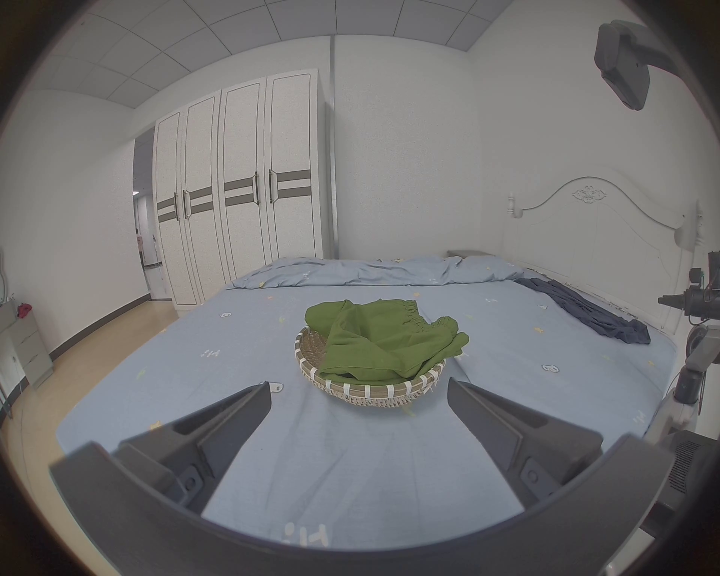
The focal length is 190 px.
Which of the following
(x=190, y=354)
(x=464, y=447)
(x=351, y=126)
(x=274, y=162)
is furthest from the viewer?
(x=351, y=126)

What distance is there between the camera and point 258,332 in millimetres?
519

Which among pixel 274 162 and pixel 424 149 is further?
pixel 424 149

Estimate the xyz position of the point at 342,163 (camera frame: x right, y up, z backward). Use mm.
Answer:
(-157, 1175, -1633)

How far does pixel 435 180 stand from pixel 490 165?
23.42 inches

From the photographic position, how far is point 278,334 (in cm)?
50.8

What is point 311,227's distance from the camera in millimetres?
1340

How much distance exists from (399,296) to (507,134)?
1.814 m

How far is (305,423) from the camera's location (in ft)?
0.847

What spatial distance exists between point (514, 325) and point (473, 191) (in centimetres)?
183.7

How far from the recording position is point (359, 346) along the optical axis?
10.54 inches

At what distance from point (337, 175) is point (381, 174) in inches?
16.49

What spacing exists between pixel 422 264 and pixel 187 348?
1067 mm

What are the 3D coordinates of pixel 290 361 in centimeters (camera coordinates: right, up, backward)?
(-15.3, -16.2, -40.3)

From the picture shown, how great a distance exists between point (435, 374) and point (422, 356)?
0.034 meters

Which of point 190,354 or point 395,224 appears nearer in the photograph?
point 190,354

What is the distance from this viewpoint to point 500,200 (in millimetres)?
1439

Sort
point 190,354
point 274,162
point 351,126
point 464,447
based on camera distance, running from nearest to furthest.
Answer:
point 464,447
point 190,354
point 274,162
point 351,126

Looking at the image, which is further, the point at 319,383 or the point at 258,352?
the point at 258,352

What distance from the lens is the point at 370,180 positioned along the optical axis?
1.701 metres

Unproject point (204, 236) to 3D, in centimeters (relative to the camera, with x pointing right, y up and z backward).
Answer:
(-126.4, 42.8, -130.0)

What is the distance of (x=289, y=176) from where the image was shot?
1208mm

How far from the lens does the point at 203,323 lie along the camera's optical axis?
560 millimetres
